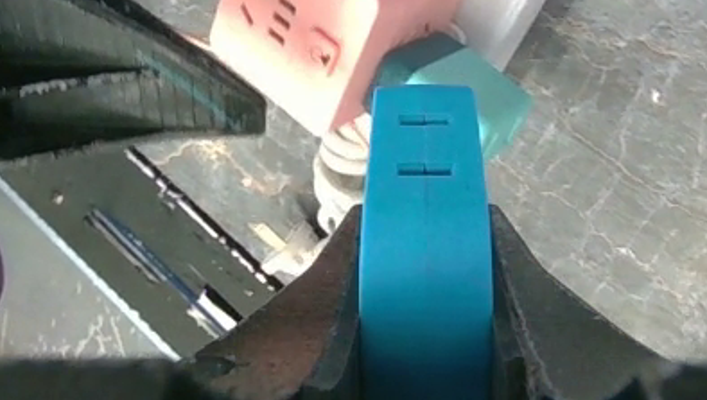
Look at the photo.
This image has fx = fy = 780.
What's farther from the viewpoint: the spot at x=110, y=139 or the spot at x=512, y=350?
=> The spot at x=110, y=139
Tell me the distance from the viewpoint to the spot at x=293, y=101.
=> 269 millimeters
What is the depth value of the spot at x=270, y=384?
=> 72 millimeters
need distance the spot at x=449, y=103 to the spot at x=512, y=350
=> 47 millimeters
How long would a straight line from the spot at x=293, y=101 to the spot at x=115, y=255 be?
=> 312 millimeters
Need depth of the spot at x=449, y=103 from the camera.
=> 120 millimeters
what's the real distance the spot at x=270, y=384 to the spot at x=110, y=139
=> 174 millimeters
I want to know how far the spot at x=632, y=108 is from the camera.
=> 289 millimeters
